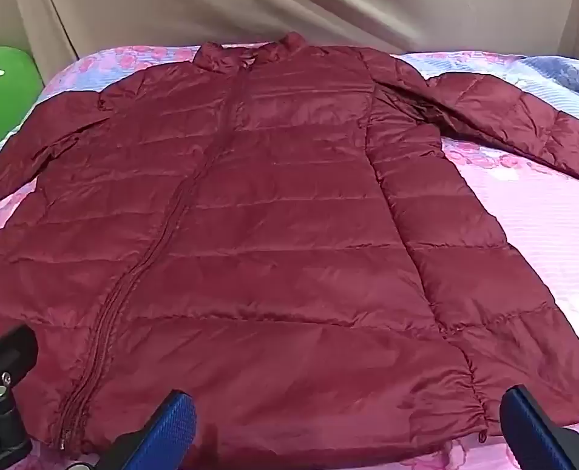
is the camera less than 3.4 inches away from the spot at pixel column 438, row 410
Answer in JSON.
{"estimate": false}
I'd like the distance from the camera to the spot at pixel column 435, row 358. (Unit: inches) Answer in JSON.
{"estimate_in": 5.9}
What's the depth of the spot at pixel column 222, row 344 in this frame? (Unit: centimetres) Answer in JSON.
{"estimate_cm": 16.2}
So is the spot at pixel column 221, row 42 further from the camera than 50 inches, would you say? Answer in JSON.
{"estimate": false}
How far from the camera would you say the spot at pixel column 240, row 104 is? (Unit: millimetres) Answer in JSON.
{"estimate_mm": 420}
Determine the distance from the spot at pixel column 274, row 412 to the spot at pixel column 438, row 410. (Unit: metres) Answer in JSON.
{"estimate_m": 0.067}
